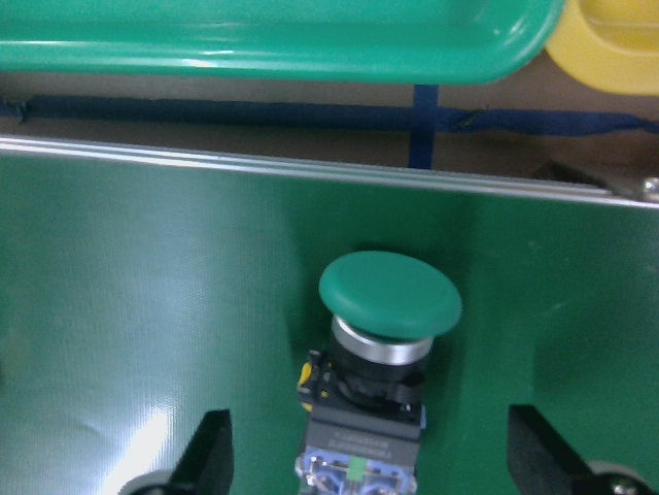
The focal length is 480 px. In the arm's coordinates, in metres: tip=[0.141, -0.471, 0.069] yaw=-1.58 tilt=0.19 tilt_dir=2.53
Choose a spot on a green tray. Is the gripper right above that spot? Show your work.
Green tray: pixel (257, 46)
Going straight down, the gripper lands at: (366, 420)
Error right in the image: about -0.040 m
Error up in the image: about 0.123 m
Image right, in the arm's axes = (cos(yaw), sin(yaw)) = (cos(-1.58), sin(-1.58)) = (-0.009, -1.000)
Image up, in the arm's axes = (-sin(yaw), cos(yaw)) = (1.000, -0.009)
Move = error right * image right + error up * image up = -0.040 * (-0.009, -1.000) + 0.123 * (1.000, -0.009) = (0.123, 0.039) m
Goal = tip + move = (0.141, -0.471) + (0.123, 0.039) = (0.264, -0.432) m
Distance to move = sqrt(0.123^2 + 0.039^2) = 0.129 m
Lined up (within 0.02 m)? 0.129 >= 0.02, so no
